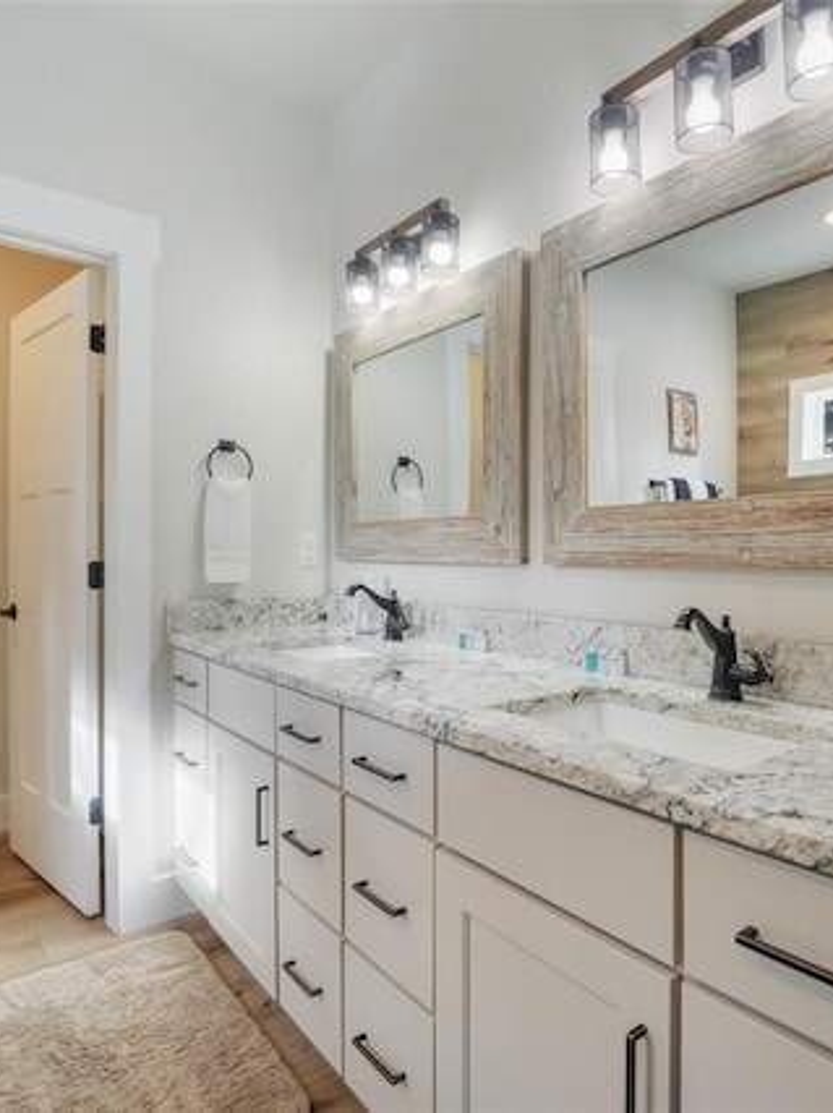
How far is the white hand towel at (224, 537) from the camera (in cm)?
232.4
